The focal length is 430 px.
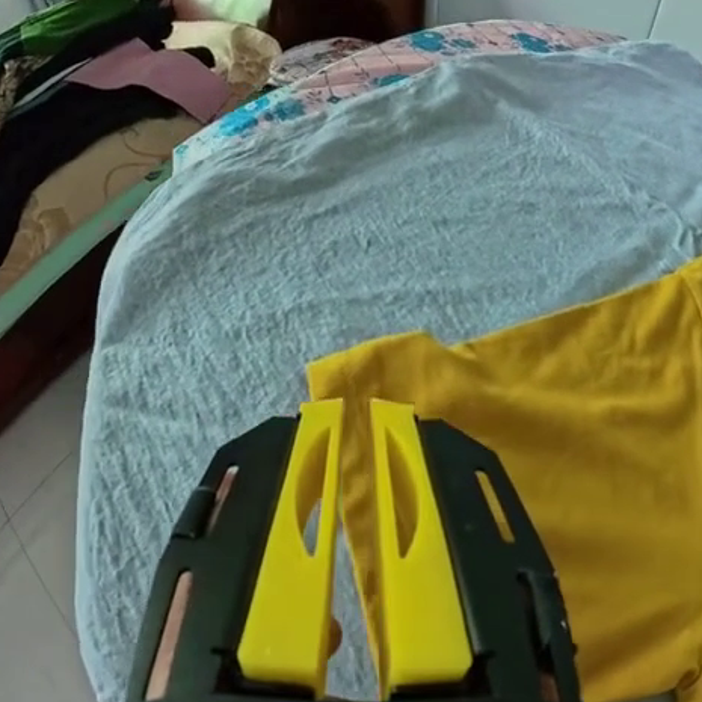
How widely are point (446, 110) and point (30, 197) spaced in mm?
1288

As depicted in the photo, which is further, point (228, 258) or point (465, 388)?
point (228, 258)

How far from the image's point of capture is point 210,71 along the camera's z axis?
1.26 m

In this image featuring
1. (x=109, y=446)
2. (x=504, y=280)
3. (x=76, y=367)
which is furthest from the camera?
(x=76, y=367)

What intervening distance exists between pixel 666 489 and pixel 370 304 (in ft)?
0.81

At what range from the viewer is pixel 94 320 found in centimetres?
155.6

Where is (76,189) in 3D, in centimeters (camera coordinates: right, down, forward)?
(-87.0, -54.6, 116.7)

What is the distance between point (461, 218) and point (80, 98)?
1.38 metres

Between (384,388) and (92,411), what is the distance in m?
0.21

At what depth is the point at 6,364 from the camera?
130.0cm

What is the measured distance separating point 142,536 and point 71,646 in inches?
54.94

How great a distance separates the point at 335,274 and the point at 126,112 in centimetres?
132.2

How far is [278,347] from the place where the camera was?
0.986ft

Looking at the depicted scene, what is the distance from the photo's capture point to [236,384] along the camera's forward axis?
0.938ft

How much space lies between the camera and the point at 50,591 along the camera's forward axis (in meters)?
1.10

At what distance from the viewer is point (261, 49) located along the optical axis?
135.2cm

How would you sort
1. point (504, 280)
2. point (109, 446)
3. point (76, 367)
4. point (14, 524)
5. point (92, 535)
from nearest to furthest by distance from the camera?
point (92, 535) < point (109, 446) < point (504, 280) < point (14, 524) < point (76, 367)

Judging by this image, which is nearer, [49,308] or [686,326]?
[686,326]

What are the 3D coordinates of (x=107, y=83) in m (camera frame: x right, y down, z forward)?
(-0.761, -0.883, 1.105)

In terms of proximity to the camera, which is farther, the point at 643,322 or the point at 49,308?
the point at 49,308

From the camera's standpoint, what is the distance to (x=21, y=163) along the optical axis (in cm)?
103.8

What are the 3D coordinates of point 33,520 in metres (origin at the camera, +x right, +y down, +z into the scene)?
(-1.189, 0.587, 1.239)

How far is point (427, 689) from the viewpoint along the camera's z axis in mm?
53
